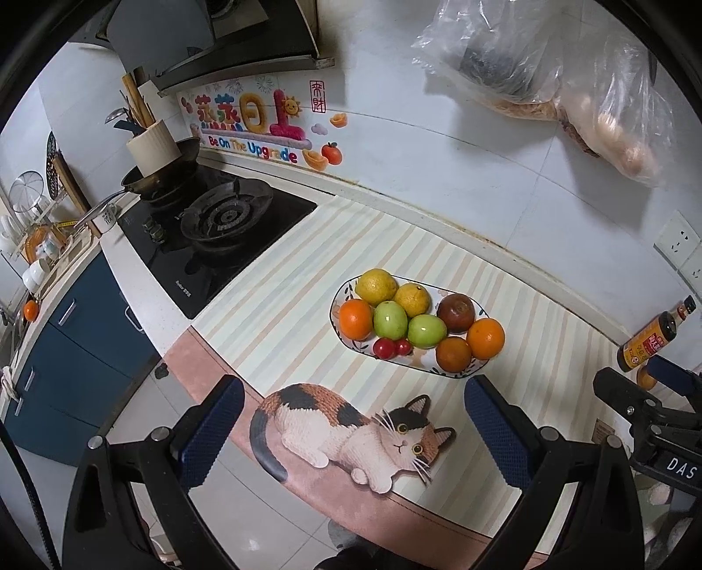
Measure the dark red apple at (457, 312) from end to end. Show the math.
Physical size ≈ 6.2 cm
Edges: (445, 296), (469, 327)
Size in pixels = √((469 − 445)² + (327 − 296)²) = 39 px
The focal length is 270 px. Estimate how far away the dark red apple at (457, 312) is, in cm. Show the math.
Distance from the camera = focal length × physical size / size in pixels = 270 × 6.2 / 39 = 42.9 cm
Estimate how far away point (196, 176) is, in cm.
79.1
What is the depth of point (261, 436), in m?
0.352
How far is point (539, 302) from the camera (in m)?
0.473
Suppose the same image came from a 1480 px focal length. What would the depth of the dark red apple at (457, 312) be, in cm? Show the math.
Distance from the camera = focal length × physical size / size in pixels = 1480 × 6.2 / 39 = 235.3 cm
